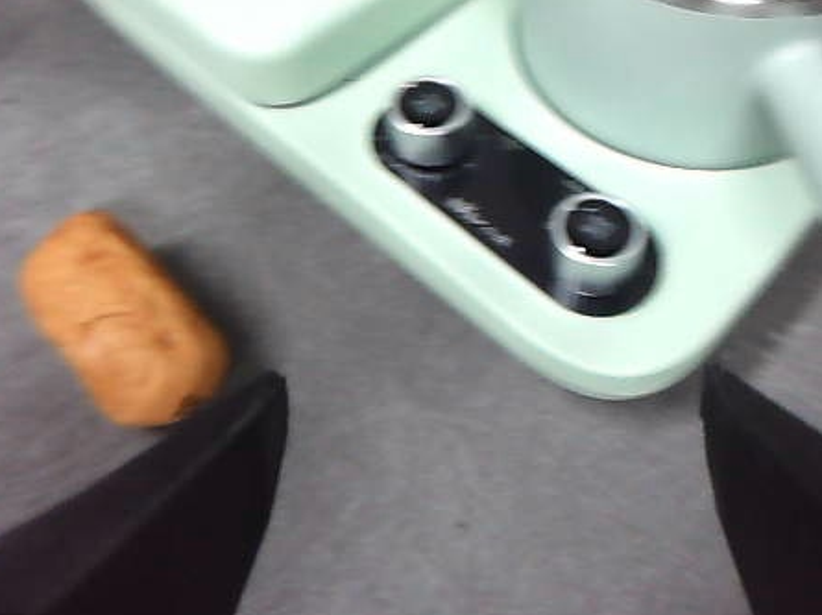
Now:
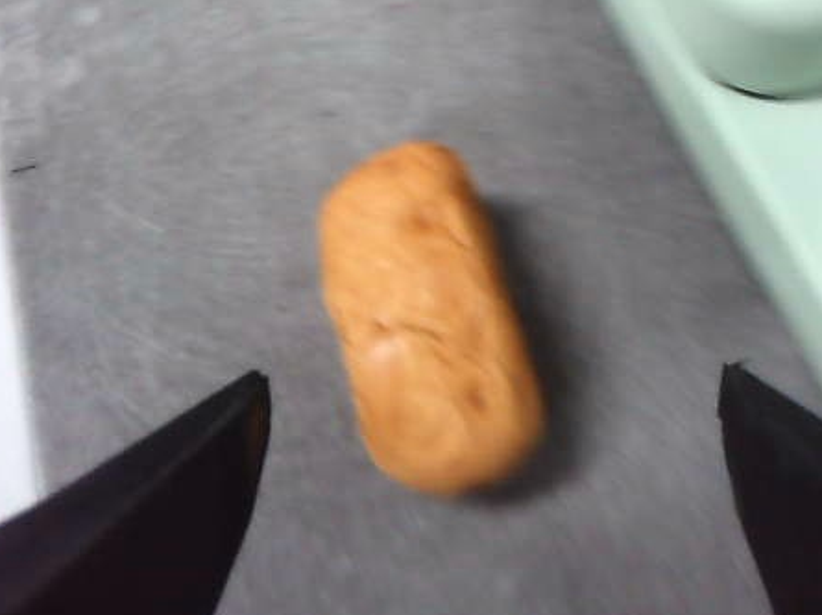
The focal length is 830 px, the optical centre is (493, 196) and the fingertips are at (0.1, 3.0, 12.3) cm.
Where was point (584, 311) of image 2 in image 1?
[245, 289]
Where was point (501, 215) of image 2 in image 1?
[167, 254]
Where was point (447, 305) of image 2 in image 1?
[125, 293]
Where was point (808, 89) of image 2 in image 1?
[320, 92]
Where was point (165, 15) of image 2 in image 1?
out of view
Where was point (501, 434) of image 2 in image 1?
[190, 356]
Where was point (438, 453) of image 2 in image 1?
[151, 385]
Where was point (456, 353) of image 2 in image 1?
[140, 319]
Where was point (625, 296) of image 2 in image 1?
[271, 270]
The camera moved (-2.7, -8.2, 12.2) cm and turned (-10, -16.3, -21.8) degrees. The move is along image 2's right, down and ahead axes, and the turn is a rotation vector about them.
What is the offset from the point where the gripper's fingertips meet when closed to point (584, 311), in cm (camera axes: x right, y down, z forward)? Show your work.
Match in image 1: (245, 289)
Lens distortion: small
With the camera's turn undone = (245, 289) rotated by (10, 16.3, 21.8) degrees = (494, 94)
Disparity in y = 94 − 311 = -217 px
Pixels from centre = 94 − 196 = -102 px
Depth = (focal length × move down − pixels from centre × move ahead) ÷ disparity = (830 × (-8.2) − (-102) × 12.2) ÷ (-217) = (-6806 − (-1244.4)) ÷ (-217) = -5561.6 ÷ (-217) = 25.6 cm
Right of the camera = (x − centre x) × depth ÷ focal length = (584 − 493) × 25.6 ÷ 830 = 2.8 cm
Down from the camera = (y − centre y) × depth ÷ focal length = (311 − 196) × 25.6 ÷ 830 = 3.5 cm
Offset = (right, down, depth) − fingertips = (2.8, 3.5, 25.6) − (0.1, 3.0, 12.3) = (2.7, 0.5, 13.3) cm
Between the fingers? no
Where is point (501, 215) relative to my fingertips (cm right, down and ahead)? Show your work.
Match in image 1: (167, 254)
Lens distortion: small
With the camera's turn undone = (167, 254) rotated by (10, 16.3, 21.8) degrees = (439, 36)
Disparity in y = 36 − 215 = -179 px
Pixels from centre = 36 − 196 = -160 px
Depth = (focal length × move down − pixels from centre × move ahead) ÷ disparity = (830 × (-8.2) − (-160) × 12.2) ÷ (-179) = (-6806 − (-1952)) ÷ (-179) = -4854 ÷ (-179) = 27.1 cm
Right of the camera = (x − centre x) × depth ÷ focal length = (501 − 493) × 27.1 ÷ 830 = 0.3 cm
Down from the camera = (y − centre y) × depth ÷ focal length = (215 − 196) × 27.1 ÷ 830 = 0.6 cm
Offset = (right, down, depth) − fingertips = (0.3, 0.6, 27.1) − (0.1, 3.0, 12.3) = (0.2, -2.4, 14.8) cm
Between the fingers? no
